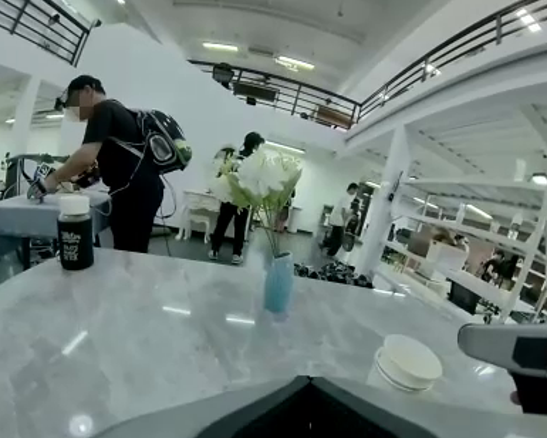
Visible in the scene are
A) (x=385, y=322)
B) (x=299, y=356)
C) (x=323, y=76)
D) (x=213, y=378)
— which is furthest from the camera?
(x=323, y=76)

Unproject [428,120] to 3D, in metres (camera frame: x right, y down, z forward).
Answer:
(1.930, -1.414, 2.367)

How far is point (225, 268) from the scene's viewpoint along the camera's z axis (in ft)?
1.970

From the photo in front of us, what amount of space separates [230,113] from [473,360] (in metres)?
4.102

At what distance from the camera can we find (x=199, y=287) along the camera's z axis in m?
0.460

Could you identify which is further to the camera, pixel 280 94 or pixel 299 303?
pixel 280 94

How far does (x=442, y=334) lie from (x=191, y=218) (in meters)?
3.415

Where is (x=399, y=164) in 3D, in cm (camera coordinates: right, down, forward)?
(170.6, -83.6, 271.3)

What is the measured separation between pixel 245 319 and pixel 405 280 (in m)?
2.777

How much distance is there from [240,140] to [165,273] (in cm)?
355.7

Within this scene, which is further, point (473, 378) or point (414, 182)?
point (414, 182)

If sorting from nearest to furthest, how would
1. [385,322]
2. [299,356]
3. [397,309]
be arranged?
[299,356]
[385,322]
[397,309]

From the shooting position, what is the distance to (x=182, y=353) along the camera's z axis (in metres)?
0.256

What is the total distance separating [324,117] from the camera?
509.0cm

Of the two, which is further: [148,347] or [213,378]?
[148,347]

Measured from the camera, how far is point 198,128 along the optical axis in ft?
11.088

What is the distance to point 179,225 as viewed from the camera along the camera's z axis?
3.326 metres

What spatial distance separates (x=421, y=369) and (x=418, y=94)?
325.3 cm

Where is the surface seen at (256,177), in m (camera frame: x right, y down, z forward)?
(-0.027, -0.066, 0.350)

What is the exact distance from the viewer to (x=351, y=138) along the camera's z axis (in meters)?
4.737

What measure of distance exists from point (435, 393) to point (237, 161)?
510mm

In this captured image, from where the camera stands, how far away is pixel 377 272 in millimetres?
2670

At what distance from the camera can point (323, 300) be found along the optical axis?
0.503 m
